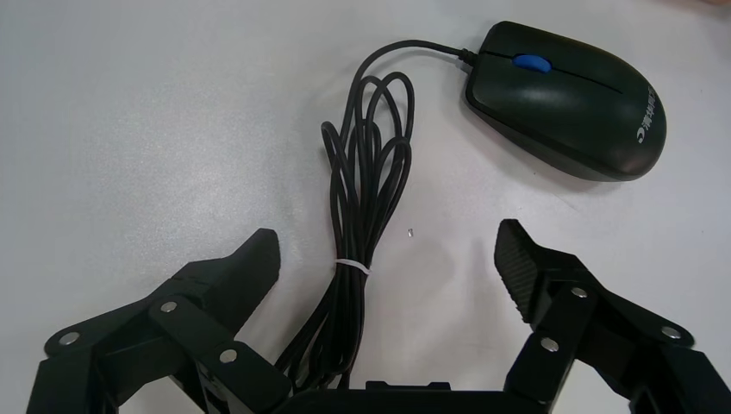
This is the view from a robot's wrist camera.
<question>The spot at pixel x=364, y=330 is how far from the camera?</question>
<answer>about 17.2 cm</answer>
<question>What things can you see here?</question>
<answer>I can see a computer mouse, its black cable, a white tie and the black gripper jaws.</answer>
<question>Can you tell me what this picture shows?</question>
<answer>A robot gripper's open jaws are over a pale surface where a dark wired computer mouse lies with its cable bundled up.</answer>
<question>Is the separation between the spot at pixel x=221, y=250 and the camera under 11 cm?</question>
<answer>no</answer>
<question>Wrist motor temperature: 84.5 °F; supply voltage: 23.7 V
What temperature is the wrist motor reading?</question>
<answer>84.5 °F</answer>
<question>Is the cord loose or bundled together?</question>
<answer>It is looped up and bundled together with a white tie.</answer>
